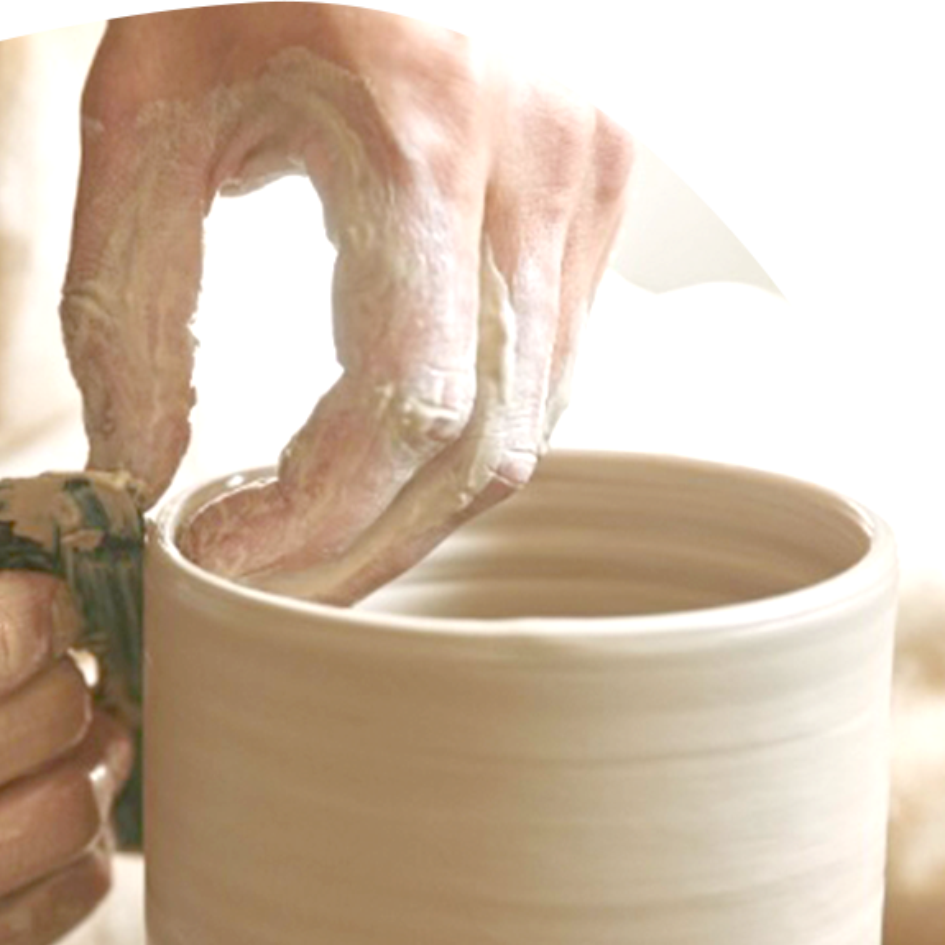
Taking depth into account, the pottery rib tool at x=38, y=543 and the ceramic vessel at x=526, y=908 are 11.7 cm apart.
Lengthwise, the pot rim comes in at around 9.4 cm.
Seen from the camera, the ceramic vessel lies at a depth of 60.7 cm.
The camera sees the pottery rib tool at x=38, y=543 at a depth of 68.8 cm.
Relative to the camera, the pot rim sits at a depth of 60.0 cm.
